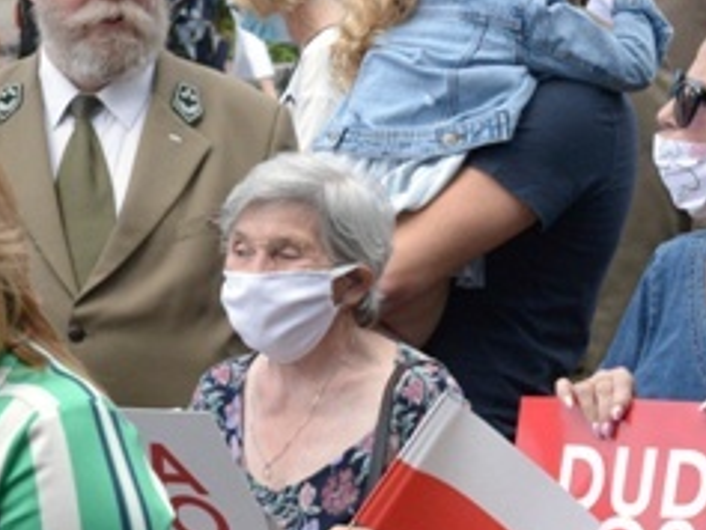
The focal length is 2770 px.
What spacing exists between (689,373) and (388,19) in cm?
129

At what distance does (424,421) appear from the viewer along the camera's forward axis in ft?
13.9

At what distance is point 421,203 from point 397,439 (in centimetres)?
81

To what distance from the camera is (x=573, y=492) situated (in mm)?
4439

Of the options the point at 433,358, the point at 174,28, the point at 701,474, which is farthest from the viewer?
the point at 174,28

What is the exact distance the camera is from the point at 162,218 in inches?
212

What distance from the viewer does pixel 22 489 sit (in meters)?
3.11

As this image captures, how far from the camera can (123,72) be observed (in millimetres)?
5583

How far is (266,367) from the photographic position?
4.86 meters

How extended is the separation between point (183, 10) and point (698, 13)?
11252 millimetres

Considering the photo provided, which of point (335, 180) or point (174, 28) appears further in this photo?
point (174, 28)

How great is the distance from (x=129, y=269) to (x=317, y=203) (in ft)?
2.15

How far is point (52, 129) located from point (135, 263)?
38cm

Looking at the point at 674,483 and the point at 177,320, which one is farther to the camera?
the point at 177,320

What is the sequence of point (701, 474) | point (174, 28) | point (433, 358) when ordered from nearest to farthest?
point (701, 474), point (433, 358), point (174, 28)

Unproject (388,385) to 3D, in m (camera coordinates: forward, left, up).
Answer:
(4.67, -0.06, -0.20)

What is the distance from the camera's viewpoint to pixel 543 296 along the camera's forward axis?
547 cm

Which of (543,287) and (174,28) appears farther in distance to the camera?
(174,28)

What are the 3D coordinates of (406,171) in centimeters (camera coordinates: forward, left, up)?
(538, -10, 18)

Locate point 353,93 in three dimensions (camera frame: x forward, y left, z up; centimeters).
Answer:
(560, 0, 34)

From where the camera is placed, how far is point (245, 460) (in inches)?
186

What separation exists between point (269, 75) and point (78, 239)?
4554mm

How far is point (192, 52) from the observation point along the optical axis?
1755cm
